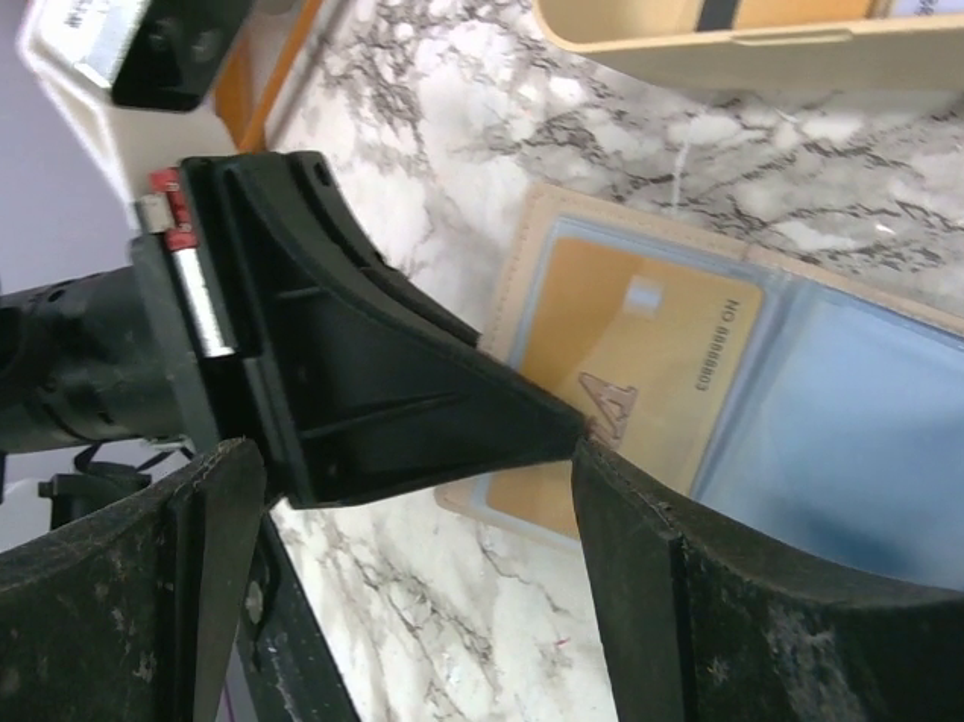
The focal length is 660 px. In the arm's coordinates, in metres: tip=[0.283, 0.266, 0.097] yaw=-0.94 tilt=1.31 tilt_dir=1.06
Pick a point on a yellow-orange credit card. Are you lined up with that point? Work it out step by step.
Yellow-orange credit card: pixel (633, 329)
Where the gripper would land if lowered straight down: (664, 461)
Offset right in the picture ≈ 0.013 m (measured parallel to the ground, though from here the point appears left of the landing spot)
Offset up in the picture ≈ 0.034 m
Picture right, in the arm's axes = (cos(yaw), sin(yaw)) = (cos(-0.94), sin(-0.94)) = (0.590, -0.808)
Picture up, in the arm's axes = (-sin(yaw), cos(yaw)) = (0.808, 0.590)
Move = offset right × picture right + offset up × picture up = 0.013 × (0.590, -0.808) + 0.034 × (0.808, 0.590) = (0.035, 0.010) m
Goal = tip + move = (0.283, 0.266) + (0.035, 0.010) = (0.318, 0.276) m
Distance to move = √(0.035² + 0.010²) = 0.036 m
Lined up (within 0.02 m)? 0.036 ≥ 0.02, so no
